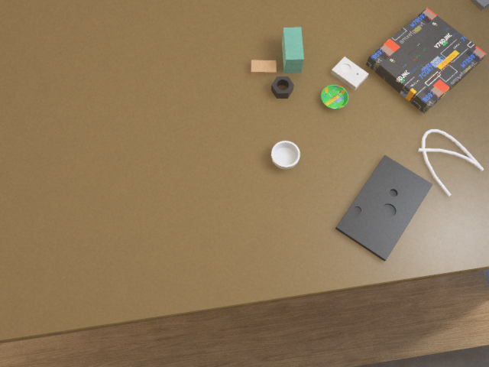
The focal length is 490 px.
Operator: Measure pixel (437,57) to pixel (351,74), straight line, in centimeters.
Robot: 17
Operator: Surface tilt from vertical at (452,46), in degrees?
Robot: 90
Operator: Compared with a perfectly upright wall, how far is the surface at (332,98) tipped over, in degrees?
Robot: 90
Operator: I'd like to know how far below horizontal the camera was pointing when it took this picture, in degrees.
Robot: 69
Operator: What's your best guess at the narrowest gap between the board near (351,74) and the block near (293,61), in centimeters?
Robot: 6
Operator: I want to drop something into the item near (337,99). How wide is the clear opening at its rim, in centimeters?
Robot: 5
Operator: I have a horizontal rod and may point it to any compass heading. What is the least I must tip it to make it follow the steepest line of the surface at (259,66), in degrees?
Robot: 0
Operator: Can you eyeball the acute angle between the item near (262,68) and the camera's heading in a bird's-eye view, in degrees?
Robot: 90
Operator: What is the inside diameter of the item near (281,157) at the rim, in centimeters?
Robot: 5
